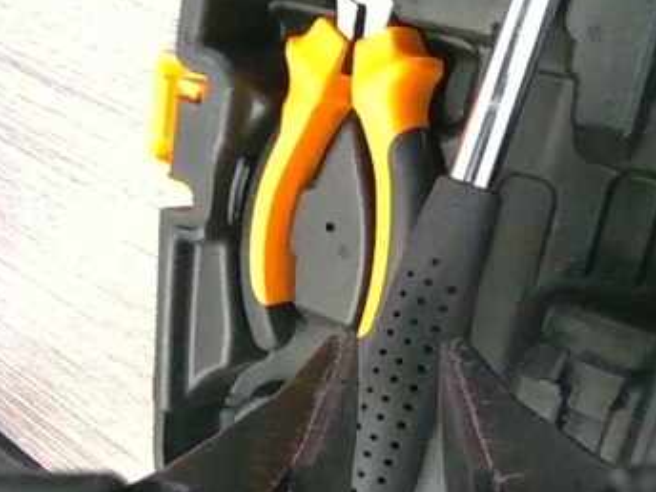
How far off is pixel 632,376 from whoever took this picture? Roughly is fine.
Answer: 16 cm
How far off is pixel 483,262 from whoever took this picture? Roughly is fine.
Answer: 18 cm
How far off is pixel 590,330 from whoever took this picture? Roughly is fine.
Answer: 17 cm
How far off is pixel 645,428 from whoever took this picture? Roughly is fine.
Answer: 15 cm
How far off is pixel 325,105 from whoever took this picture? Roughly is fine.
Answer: 19 cm
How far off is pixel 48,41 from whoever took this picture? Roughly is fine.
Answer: 28 cm
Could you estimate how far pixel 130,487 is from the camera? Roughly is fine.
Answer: 4 cm
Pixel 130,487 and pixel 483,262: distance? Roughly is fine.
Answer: 14 cm
